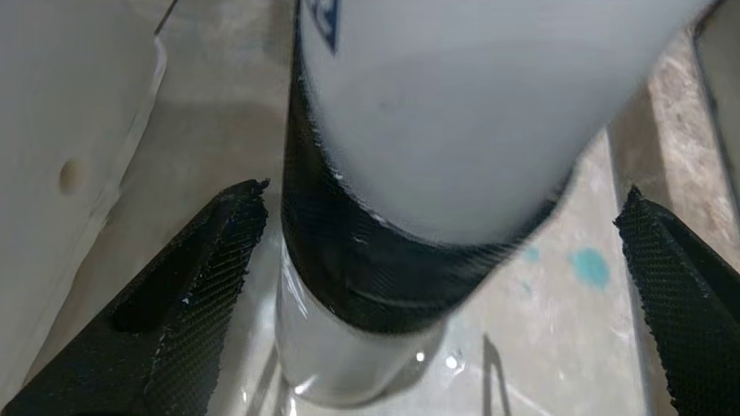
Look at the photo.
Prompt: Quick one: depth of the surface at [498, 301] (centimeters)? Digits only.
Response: 27.4

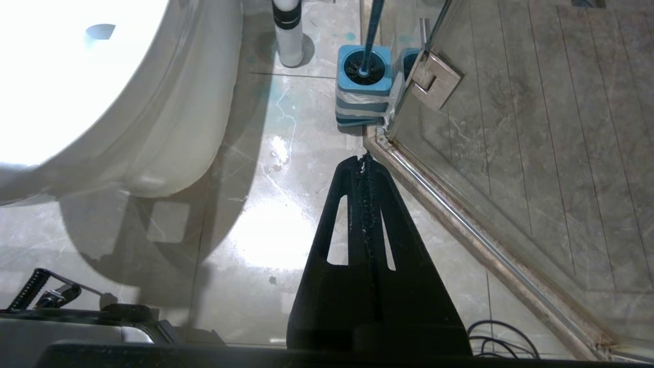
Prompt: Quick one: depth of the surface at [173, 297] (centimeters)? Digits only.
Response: 61.8

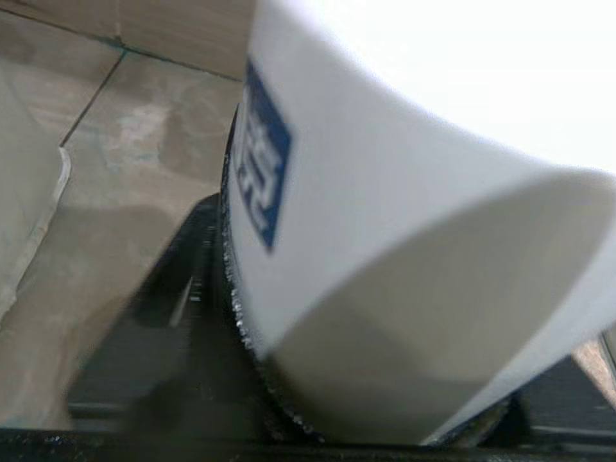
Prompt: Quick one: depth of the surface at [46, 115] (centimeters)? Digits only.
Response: 32.8

